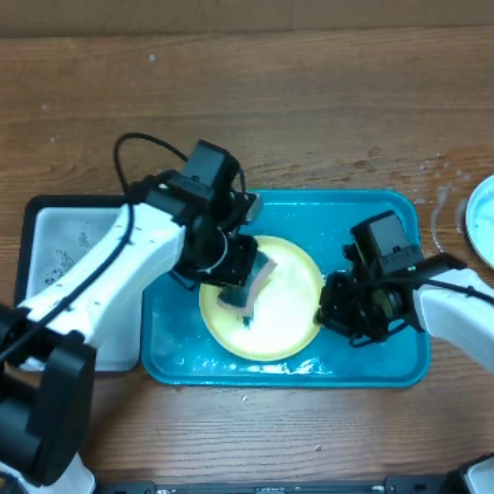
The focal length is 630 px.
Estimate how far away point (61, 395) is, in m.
0.440
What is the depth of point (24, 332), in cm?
47.2
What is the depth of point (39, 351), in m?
0.479
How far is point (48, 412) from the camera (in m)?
0.445
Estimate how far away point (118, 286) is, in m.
0.512
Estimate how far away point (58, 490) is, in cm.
59.4
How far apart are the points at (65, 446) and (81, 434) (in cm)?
2.9
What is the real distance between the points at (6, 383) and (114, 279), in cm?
11.5
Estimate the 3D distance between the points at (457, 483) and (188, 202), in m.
0.439
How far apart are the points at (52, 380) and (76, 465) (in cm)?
21.8
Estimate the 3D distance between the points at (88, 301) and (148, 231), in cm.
10.2
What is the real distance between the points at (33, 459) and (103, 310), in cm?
11.9
